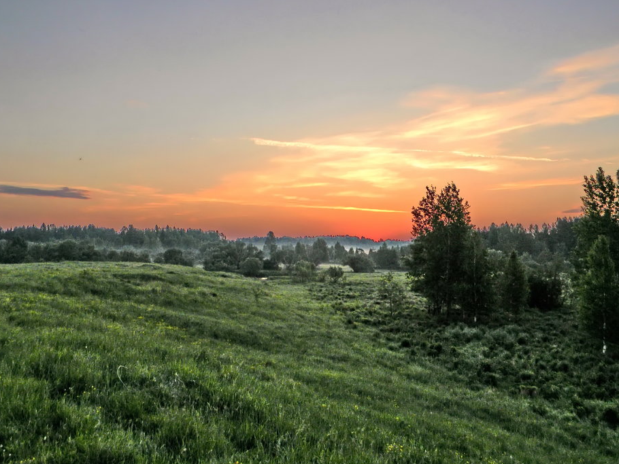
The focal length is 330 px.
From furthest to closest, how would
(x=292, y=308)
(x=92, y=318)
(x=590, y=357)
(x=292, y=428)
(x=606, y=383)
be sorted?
(x=292, y=308) > (x=590, y=357) > (x=606, y=383) > (x=92, y=318) > (x=292, y=428)

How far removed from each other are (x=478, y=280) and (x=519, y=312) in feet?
30.4

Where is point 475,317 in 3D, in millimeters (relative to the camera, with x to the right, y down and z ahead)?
(18168, 9432, 35123)

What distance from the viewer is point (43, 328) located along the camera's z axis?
443 inches

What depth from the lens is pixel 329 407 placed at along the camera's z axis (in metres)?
8.97

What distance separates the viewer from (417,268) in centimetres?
3906

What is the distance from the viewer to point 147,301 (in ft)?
78.6

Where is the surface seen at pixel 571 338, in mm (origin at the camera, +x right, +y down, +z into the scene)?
(23169, 9496, 28080)

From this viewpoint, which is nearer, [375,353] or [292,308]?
[375,353]

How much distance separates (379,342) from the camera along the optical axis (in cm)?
2647

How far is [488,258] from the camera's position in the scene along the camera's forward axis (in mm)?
37195

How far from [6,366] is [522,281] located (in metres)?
44.4

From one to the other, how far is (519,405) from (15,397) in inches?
727

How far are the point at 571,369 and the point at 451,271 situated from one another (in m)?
17.0

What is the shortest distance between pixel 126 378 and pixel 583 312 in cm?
3233

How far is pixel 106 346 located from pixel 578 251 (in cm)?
4530

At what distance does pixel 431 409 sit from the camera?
490 inches

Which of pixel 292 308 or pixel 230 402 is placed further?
pixel 292 308

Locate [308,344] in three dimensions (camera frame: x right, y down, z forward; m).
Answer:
(-0.01, 7.27, 21.19)

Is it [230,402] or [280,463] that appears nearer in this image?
[280,463]

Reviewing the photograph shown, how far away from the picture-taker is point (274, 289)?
5732 cm

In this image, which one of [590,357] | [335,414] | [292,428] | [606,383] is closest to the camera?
[292,428]

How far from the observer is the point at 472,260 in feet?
118
